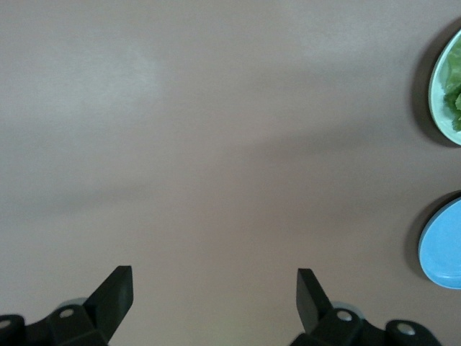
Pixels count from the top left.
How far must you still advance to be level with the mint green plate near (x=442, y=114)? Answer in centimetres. 26 cm
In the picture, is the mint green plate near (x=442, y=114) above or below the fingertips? above
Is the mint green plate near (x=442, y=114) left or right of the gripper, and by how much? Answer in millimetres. 323 mm right
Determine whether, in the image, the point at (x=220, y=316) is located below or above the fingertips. below
